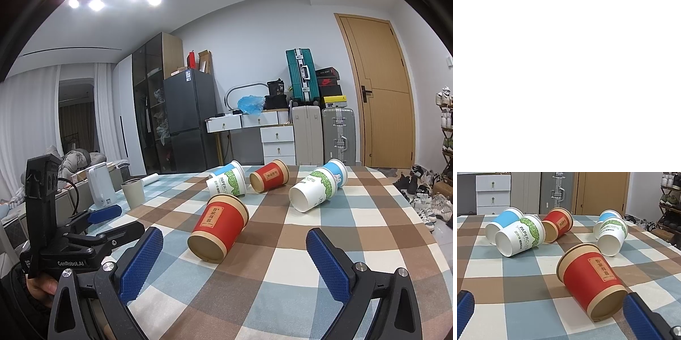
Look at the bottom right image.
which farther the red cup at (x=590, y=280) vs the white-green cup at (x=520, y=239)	the white-green cup
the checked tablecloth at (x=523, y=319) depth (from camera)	20cm
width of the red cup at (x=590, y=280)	6cm
